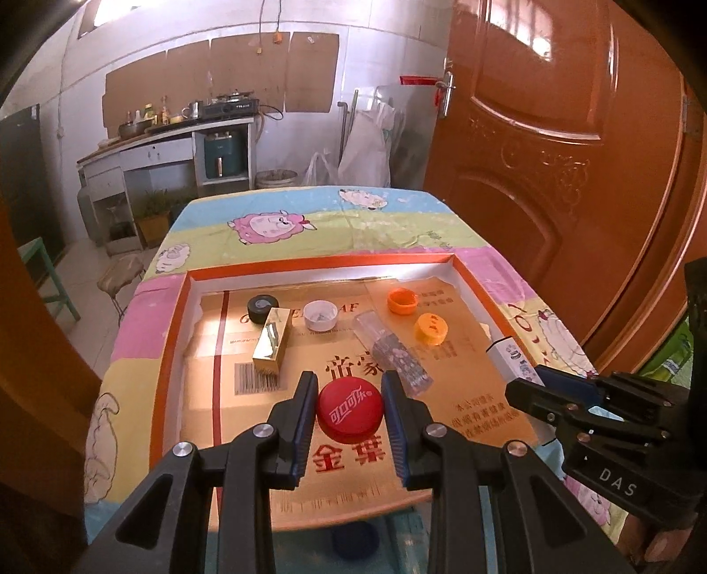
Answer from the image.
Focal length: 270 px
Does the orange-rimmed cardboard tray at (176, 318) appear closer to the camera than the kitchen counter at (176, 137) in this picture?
Yes.
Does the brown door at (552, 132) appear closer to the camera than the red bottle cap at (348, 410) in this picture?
No.
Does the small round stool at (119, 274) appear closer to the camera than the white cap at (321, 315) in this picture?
No.
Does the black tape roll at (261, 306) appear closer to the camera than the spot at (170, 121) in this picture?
Yes.
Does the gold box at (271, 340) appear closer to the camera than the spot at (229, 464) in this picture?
No.
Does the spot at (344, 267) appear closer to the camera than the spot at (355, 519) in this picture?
No.
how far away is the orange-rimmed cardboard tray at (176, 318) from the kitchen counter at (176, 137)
Just about 150.6 centimetres.
